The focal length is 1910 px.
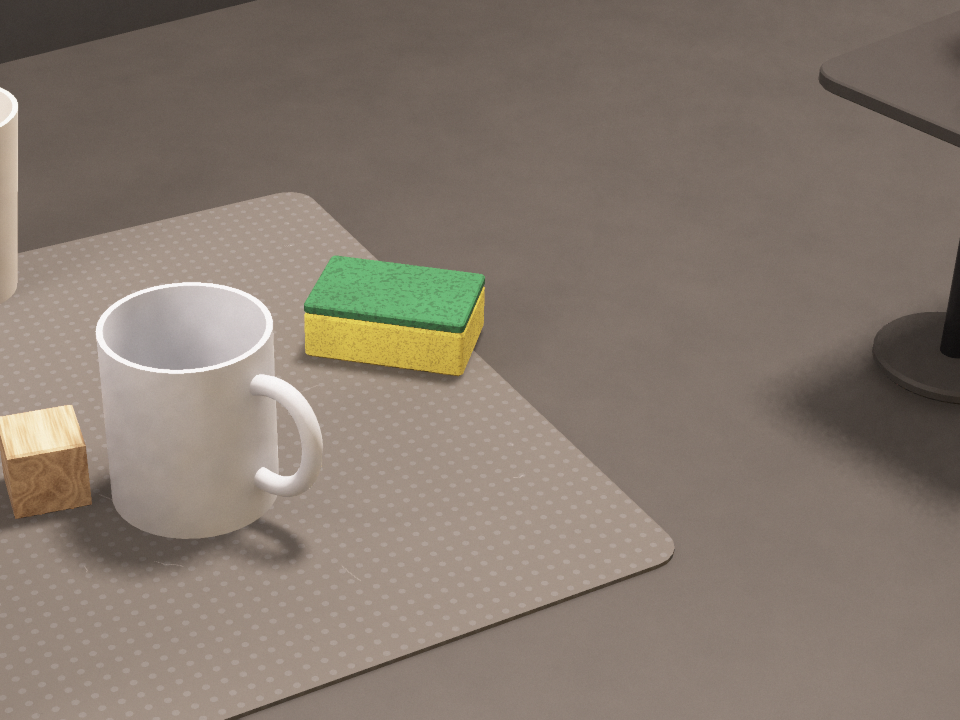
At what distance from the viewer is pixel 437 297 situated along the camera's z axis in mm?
1056

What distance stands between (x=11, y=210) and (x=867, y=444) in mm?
494

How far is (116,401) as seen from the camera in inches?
35.26

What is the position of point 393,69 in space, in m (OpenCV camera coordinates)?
(-0.064, -0.214, 1.408)

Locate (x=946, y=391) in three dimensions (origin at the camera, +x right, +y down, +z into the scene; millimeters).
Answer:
(255, 17, 1041)

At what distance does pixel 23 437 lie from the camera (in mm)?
927

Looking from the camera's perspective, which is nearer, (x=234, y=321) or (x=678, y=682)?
(x=678, y=682)

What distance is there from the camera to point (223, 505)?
0.92 meters

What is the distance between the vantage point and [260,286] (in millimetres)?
1130

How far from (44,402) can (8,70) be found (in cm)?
45.2

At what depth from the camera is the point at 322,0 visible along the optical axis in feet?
4.99

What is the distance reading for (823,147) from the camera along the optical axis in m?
1.31

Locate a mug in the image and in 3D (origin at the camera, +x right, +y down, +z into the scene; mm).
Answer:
(197,420), at (-131, 28, 888)

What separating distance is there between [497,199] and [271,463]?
1.171 ft

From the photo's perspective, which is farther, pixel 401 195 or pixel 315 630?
pixel 401 195

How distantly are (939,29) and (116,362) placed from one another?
0.47 metres

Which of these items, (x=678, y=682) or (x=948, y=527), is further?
(x=948, y=527)

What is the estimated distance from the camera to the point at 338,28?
1.47 metres
